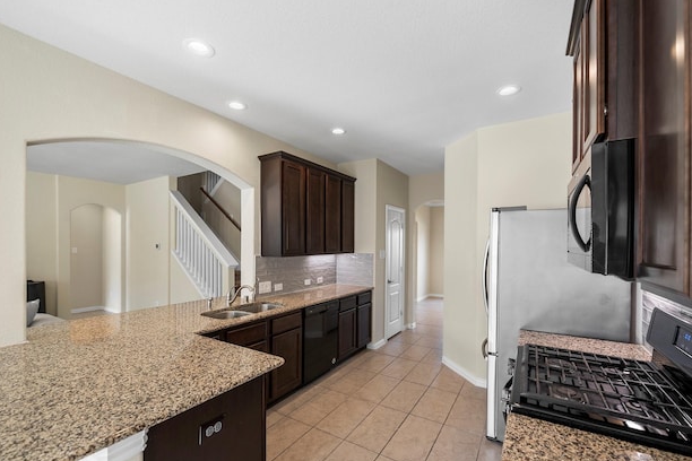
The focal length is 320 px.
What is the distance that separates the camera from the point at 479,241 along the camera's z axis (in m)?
3.46

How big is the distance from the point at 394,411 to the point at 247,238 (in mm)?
2289

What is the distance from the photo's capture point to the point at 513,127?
3243mm

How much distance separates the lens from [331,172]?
4.22 meters

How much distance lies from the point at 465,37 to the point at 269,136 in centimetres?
237

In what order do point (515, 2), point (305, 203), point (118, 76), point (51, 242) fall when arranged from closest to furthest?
1. point (515, 2)
2. point (118, 76)
3. point (305, 203)
4. point (51, 242)

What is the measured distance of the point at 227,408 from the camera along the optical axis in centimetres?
151

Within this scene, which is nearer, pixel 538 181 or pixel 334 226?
pixel 538 181

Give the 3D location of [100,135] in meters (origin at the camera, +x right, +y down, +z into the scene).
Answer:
(-1.69, -0.66, 2.19)

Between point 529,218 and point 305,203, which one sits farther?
point 305,203

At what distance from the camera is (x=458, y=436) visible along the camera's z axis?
254cm

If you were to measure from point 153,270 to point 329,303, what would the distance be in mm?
4120

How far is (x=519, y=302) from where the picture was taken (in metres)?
2.21

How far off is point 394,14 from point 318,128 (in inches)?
71.4

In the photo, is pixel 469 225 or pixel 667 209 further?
pixel 469 225

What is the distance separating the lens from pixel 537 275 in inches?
85.5

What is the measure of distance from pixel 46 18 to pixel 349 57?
171cm

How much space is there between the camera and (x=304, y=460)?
228cm

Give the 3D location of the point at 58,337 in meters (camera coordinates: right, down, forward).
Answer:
(-1.79, 0.66, 1.99)

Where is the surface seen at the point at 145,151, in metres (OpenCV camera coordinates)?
(-2.81, -1.11, 4.46)

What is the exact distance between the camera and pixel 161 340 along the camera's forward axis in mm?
1963

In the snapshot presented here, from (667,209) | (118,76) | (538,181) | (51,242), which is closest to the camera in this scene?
(667,209)

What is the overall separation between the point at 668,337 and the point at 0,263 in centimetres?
328
